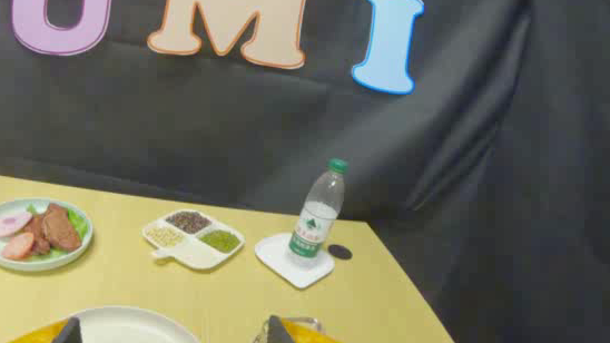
| the spot at <323, 18> depth estimate | 73.9 centimetres |
| camera depth of the spot at <235, 166> | 82.2 centimetres |
| the spot at <393, 261> depth value | 81.3 centimetres |
| the spot at <356, 152> → the spot at <235, 166> length | 29.4 centimetres |
| the spot at <131, 172> distance from lens | 76.0 centimetres |
| which nearer the spot at <356, 152> or the spot at <315, 6> | the spot at <315, 6> |
| distance camera to the spot at <258, 33> | 71.6 centimetres |
